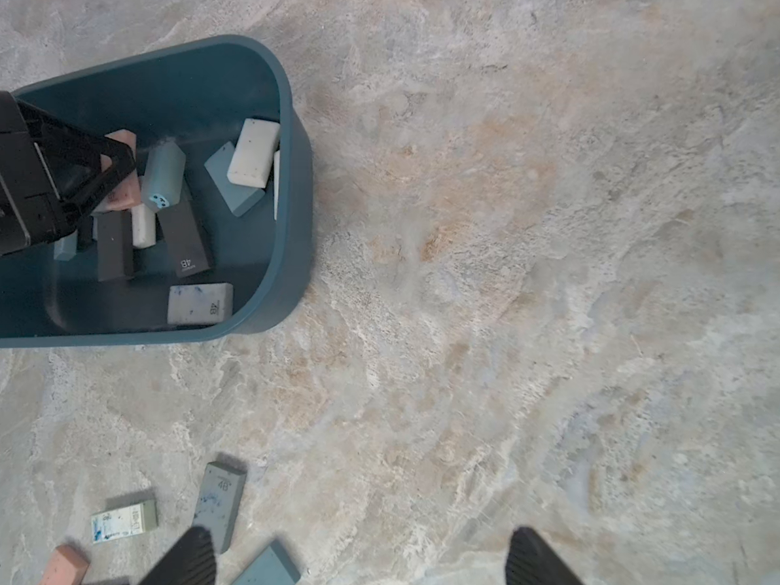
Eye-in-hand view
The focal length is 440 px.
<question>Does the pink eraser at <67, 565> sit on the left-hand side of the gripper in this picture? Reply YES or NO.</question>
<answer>YES</answer>
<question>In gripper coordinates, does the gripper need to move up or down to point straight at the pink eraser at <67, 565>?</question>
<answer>down</answer>
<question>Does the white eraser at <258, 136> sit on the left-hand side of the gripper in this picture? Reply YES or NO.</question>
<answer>YES</answer>
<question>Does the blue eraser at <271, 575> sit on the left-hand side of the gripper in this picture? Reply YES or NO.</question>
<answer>YES</answer>
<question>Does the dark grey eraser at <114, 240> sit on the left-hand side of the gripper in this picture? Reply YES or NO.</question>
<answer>YES</answer>
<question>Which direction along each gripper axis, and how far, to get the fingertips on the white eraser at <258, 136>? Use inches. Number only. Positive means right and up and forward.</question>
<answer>[-2.8, 1.9, 9.6]</answer>
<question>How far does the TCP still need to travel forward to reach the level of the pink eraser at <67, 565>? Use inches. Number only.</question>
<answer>4.9</answer>
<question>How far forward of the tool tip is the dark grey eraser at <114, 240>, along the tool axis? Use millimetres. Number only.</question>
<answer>226</answer>
